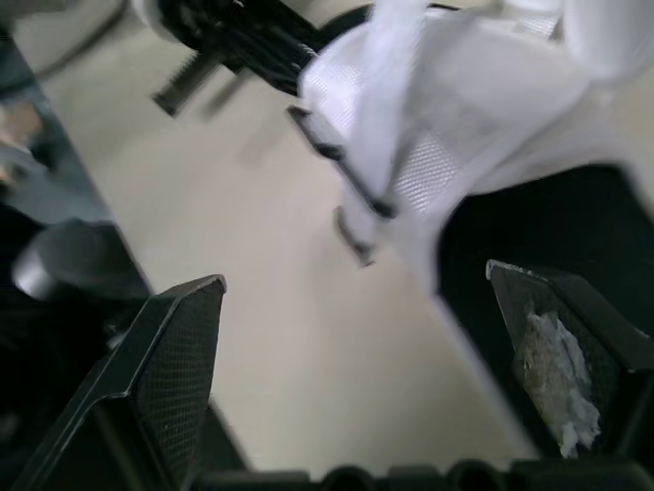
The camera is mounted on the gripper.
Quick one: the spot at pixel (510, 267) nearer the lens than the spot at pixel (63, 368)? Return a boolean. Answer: true
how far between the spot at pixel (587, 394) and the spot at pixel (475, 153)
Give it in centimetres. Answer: The estimated distance from the spot at pixel (475, 153) to the spot at pixel (587, 394) is 7.5 centimetres.
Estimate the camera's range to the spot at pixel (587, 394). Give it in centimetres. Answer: Seen from the camera, the spot at pixel (587, 394) lies at a depth of 6.7 centimetres.
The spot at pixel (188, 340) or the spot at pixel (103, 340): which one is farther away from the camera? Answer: Depth comparison of the spot at pixel (188, 340) and the spot at pixel (103, 340): the farther is the spot at pixel (103, 340).
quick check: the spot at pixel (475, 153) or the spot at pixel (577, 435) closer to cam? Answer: Measured from the camera, the closer of the spot at pixel (475, 153) and the spot at pixel (577, 435) is the spot at pixel (577, 435).
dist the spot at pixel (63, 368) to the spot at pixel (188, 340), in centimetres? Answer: Going straight from the spot at pixel (63, 368) to the spot at pixel (188, 340) covers 31.3 centimetres.
